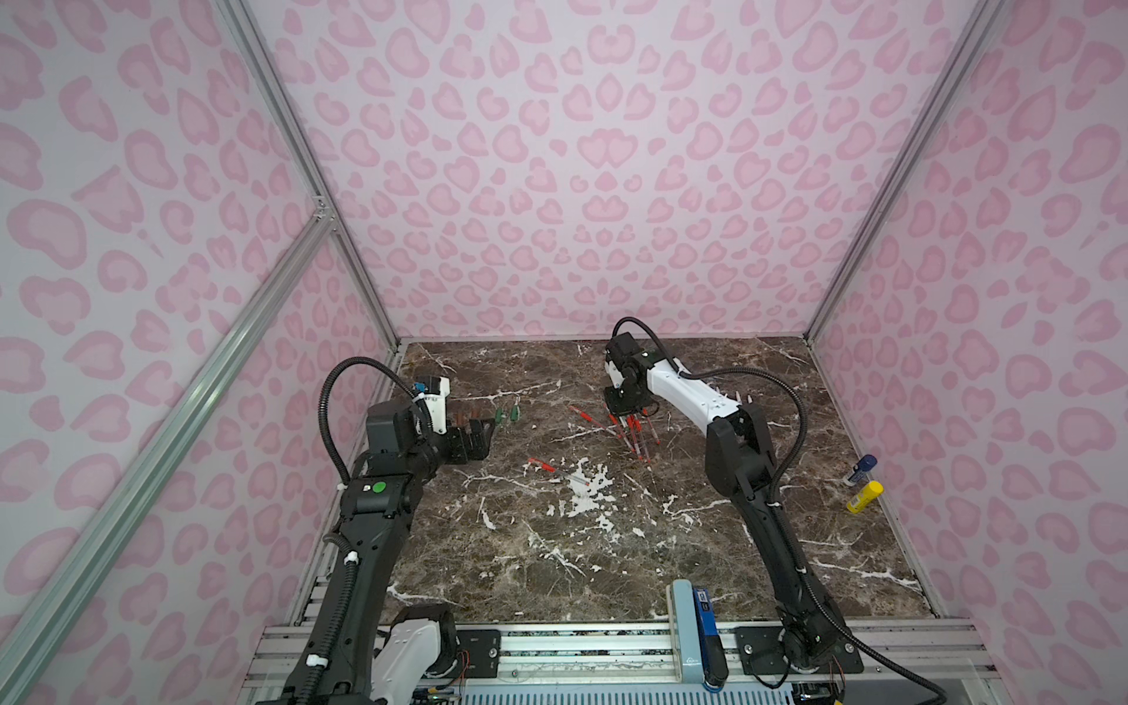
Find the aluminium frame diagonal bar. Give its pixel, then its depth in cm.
(307, 246), 85.4 cm
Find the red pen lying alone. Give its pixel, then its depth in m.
(533, 460), 0.990 m
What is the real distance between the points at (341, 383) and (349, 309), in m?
0.183
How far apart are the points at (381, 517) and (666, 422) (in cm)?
69.7
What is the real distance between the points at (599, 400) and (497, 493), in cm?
32.9
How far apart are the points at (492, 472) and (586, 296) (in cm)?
50.9
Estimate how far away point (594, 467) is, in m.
0.978
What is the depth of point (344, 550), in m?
0.483
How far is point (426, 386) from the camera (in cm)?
67.6
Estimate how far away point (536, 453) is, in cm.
100.3
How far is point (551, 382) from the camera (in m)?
1.137
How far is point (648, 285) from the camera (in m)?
1.142
